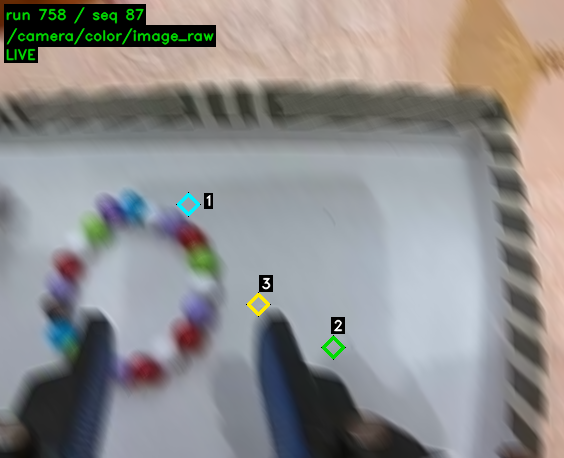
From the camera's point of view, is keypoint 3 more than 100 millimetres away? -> yep
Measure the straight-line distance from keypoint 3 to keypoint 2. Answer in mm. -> I get 30 millimetres.
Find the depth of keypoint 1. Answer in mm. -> 196 millimetres from the camera.
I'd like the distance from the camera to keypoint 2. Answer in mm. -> The camera is 173 millimetres from keypoint 2.
